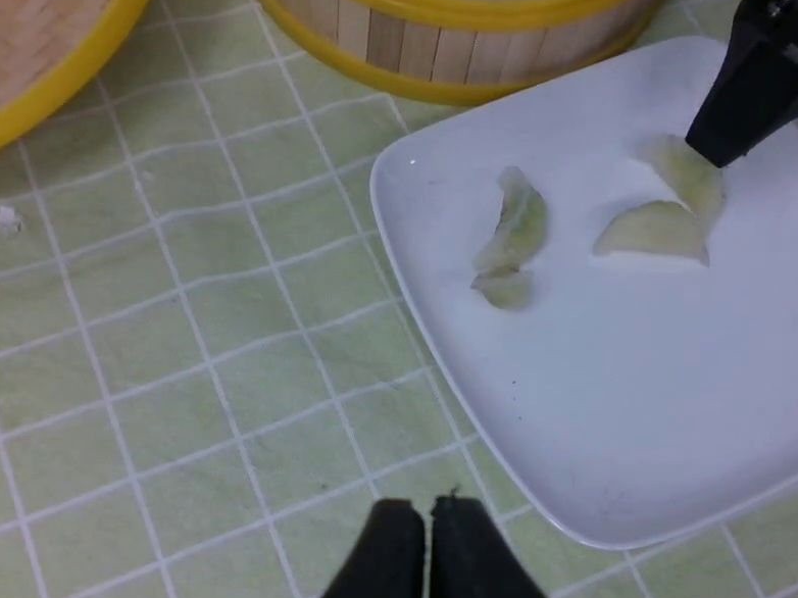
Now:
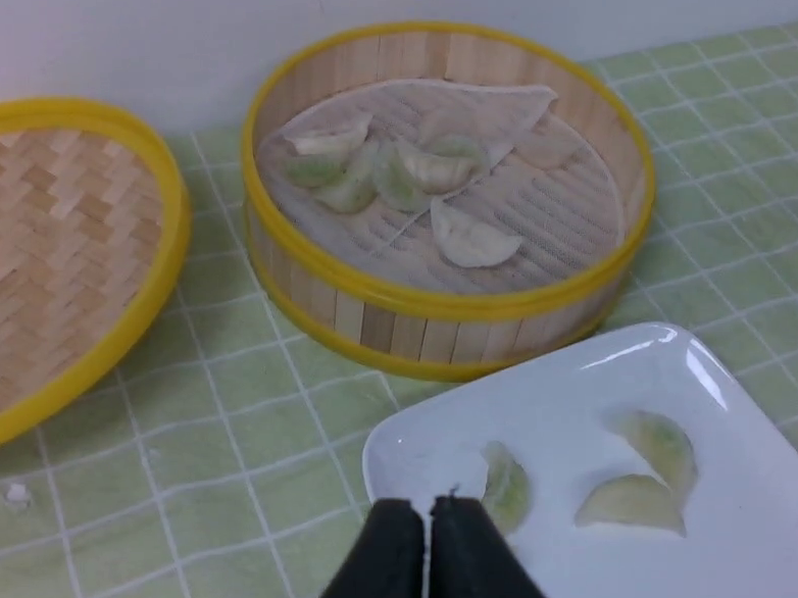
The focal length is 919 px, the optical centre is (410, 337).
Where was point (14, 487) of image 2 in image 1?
[3, 210]
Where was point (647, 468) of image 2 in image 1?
[672, 196]
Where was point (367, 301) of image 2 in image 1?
[373, 6]
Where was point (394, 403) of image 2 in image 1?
[403, 127]
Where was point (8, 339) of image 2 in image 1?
out of view
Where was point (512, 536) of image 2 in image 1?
[528, 266]
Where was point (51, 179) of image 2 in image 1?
out of view
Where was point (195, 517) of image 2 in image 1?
[195, 243]
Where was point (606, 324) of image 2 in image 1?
[638, 39]
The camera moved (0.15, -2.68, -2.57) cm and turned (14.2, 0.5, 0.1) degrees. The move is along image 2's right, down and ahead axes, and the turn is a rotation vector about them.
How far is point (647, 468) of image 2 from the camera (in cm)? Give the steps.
Match in image 1: (672, 196)
Lens distortion: small
Corrected for the turn = (672, 196) rotated by (-14.2, -0.5, -0.1) degrees = (661, 425)
Parallax in y = 425 - 468 = -43 px
Pixels from centre = 425 - 337 = 88 px
Depth = (focal length * move down - pixels from centre * move ahead) / parallax = (919 * (-2.68) - 88 * (-2.57)) / (-43) = (-2462.92 - (-226.16)) / (-43) = -2236.76 / (-43) = 52.0 cm
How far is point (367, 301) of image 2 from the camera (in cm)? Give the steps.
Match in image 1: (373, 6)
Lens distortion: small
Corrected for the turn = (373, 6) rotated by (-14.2, -0.5, -0.1) degrees = (367, 247)
Parallax in y = 247 - 301 = -54 px
Pixels from centre = 247 - 337 = -90 px
Depth = (focal length * move down - pixels from centre * move ahead) / parallax = (919 * (-2.68) - (-90) * (-2.57)) / (-54) = (-2462.92 - 231.3) / (-54) = -2694.22 / (-54) = 49.9 cm
